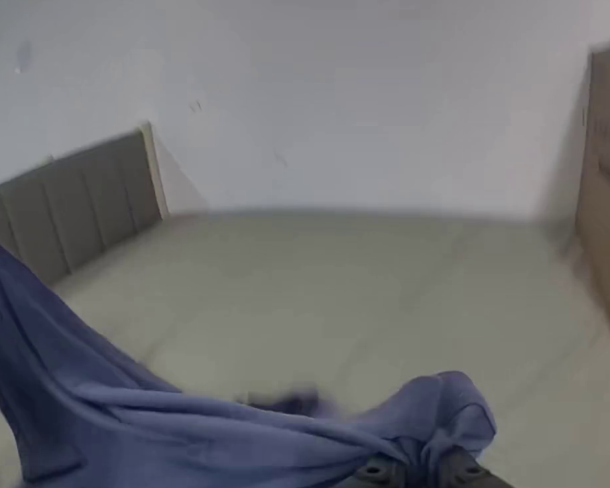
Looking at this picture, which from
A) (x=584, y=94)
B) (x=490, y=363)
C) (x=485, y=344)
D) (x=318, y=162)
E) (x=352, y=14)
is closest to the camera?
(x=490, y=363)

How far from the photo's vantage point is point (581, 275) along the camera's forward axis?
63.0 cm

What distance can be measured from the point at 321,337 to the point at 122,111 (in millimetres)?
1440

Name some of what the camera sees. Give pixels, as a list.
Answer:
- shirt (171, 449)

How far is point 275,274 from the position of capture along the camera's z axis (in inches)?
32.97

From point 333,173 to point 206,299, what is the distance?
2.005ft

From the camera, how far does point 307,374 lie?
515 millimetres

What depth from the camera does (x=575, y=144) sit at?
2.712 ft

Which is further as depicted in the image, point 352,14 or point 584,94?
point 352,14

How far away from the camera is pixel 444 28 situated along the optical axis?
88.5 cm

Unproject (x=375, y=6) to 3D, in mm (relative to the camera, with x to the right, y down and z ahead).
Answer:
(151, -681, 945)

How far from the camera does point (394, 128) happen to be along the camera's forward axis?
1.06m

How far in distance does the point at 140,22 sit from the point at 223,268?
44.93 inches

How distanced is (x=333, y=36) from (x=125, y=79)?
0.94 meters

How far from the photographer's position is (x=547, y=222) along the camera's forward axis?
922 mm

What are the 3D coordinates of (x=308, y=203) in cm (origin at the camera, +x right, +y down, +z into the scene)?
(0.9, -13.7, 128.0)

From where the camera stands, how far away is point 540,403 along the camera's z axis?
14.74 inches

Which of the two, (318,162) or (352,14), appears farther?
(318,162)
